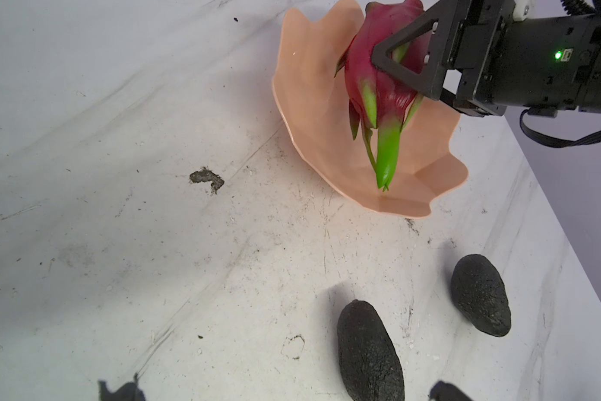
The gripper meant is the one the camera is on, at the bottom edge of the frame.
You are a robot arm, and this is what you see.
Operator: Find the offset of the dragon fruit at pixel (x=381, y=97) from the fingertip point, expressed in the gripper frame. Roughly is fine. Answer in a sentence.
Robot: 8 centimetres to the right, 7 centimetres up and 21 centimetres forward to get there.
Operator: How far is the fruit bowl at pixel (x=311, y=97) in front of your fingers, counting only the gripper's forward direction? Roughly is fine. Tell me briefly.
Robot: 28 centimetres or so.
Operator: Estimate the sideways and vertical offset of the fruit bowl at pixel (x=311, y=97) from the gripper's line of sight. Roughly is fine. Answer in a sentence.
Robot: The offset is 2 centimetres to the right and 7 centimetres up.
